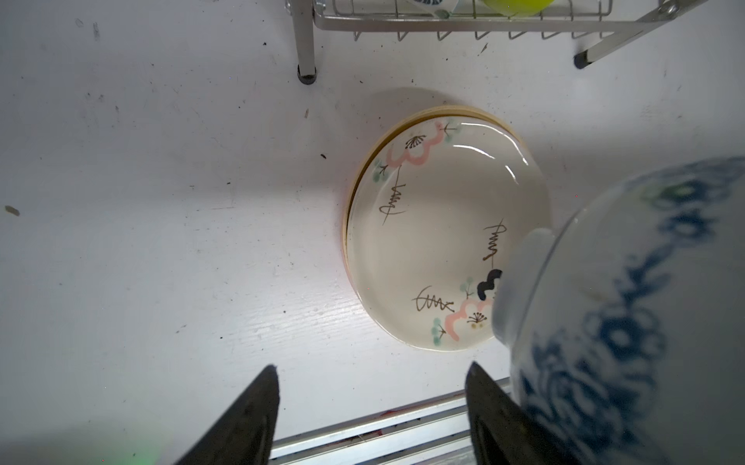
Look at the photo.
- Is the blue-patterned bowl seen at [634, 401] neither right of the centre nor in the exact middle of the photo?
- no
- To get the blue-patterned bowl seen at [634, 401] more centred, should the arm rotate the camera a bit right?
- yes
